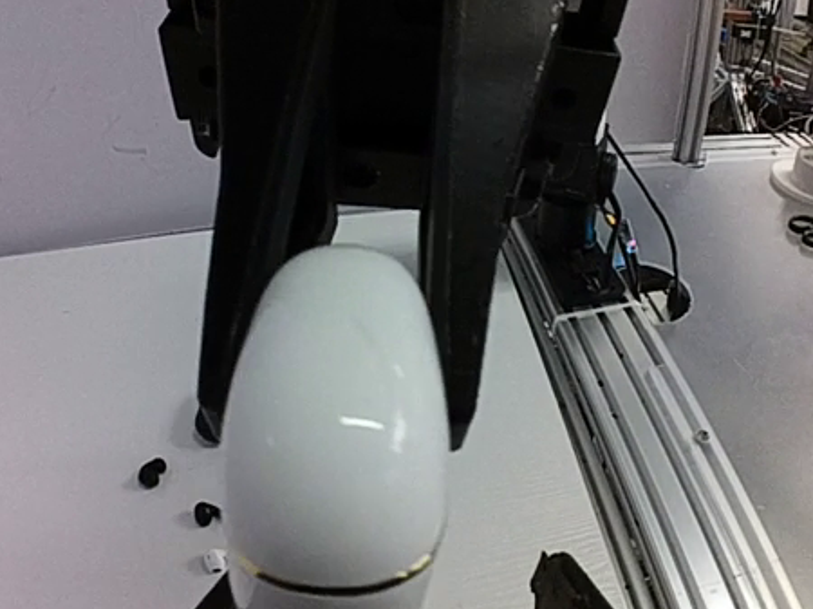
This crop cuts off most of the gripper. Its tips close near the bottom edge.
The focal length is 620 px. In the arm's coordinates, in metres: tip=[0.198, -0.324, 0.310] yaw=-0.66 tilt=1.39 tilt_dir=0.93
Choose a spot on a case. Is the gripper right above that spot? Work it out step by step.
Case: pixel (340, 465)
Going straight down, the gripper lands at: (399, 589)
Offset right in the image ≈ 0.000 m
Offset up in the image ≈ -0.015 m, after correcting for the viewing angle (in raw pixels, the point is above the landing spot)
Image right, in the arm's axes = (cos(yaw), sin(yaw)) = (cos(-0.66), sin(-0.66)) = (0.790, -0.613)
Image up, in the arm's axes = (-sin(yaw), cos(yaw)) = (0.613, 0.790)
Move = offset right * image right + offset up * image up = 0.000 * (0.790, -0.613) + (-0.015) * (0.613, 0.790) = (-0.009, -0.012) m
New position = tip + move = (0.198, -0.324) + (-0.009, -0.012) = (0.189, -0.336) m
Distance to move = sqrt((-0.009)^2 + (-0.012)^2) = 0.015 m
Lined up (within 0.02 m)? 0.015 < 0.02, so yes
